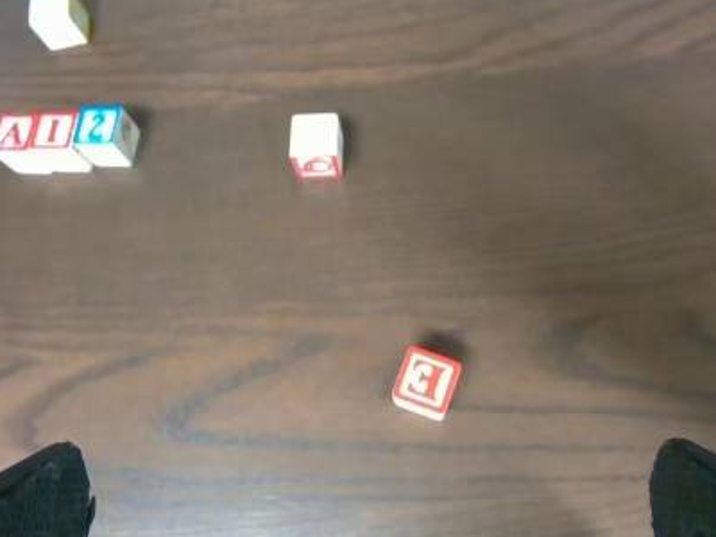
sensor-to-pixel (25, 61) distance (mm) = 455
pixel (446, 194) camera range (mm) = 380
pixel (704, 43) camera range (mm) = 399
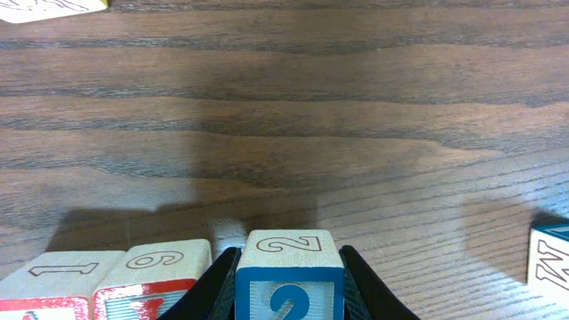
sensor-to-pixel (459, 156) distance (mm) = 129
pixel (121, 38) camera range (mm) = 100
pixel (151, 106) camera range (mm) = 104
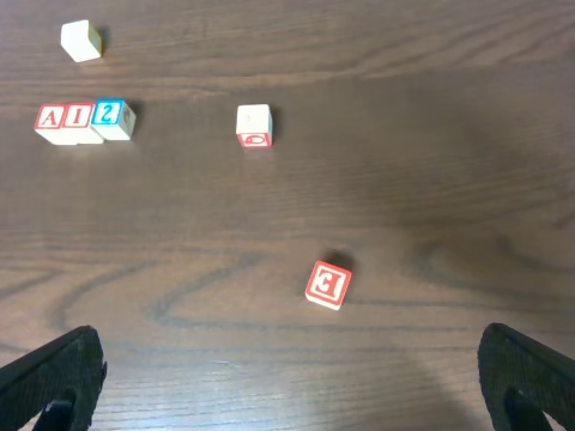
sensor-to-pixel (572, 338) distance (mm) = 310
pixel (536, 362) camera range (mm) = 73
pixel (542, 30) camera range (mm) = 406
